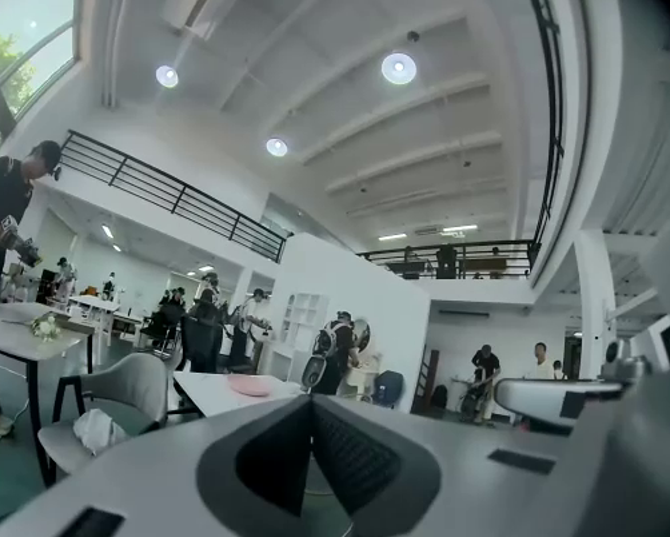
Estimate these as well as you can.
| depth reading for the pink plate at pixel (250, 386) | 89cm |
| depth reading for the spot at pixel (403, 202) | 683cm |
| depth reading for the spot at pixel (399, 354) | 277cm |
